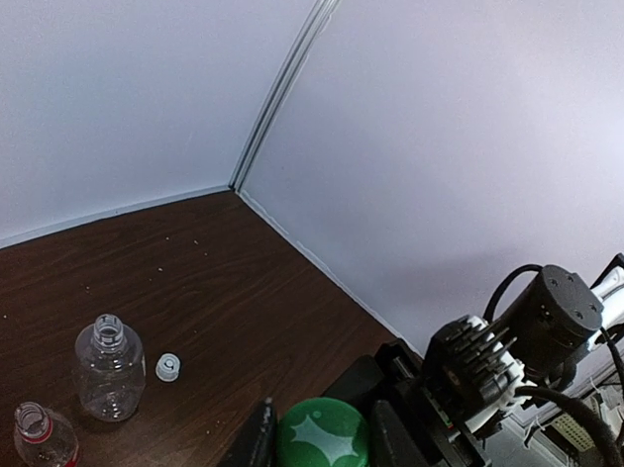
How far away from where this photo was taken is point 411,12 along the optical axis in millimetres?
579

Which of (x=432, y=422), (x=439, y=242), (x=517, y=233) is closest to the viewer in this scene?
(x=432, y=422)

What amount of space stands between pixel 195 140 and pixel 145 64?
0.776ft

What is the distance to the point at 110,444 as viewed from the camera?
288 millimetres

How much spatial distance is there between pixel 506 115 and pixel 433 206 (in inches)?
9.54

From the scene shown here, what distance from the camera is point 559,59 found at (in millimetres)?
453

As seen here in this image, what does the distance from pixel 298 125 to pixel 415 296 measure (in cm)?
48.9

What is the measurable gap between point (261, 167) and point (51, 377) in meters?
0.694

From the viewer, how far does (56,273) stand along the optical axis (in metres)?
0.419

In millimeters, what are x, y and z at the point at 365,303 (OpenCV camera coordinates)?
(131, 169, 788)

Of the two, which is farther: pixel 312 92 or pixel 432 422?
pixel 312 92

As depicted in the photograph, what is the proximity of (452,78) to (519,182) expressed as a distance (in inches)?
9.60

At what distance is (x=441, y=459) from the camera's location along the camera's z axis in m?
0.133

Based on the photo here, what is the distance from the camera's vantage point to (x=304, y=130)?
77.9cm

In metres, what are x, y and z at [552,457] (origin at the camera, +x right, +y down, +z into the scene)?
(0.619, 0.575, 0.566)

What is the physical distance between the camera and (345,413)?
0.089 m

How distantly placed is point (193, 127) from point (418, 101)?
47.0 cm

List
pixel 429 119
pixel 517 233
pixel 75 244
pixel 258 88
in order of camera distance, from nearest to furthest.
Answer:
pixel 75 244 → pixel 517 233 → pixel 429 119 → pixel 258 88

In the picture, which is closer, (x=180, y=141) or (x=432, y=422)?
(x=432, y=422)

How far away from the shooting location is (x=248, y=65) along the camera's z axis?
0.652m

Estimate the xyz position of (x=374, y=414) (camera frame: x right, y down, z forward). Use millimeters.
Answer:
(18, 51, 83)

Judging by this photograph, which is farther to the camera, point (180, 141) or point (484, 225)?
point (180, 141)

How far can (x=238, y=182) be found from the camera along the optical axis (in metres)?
0.901
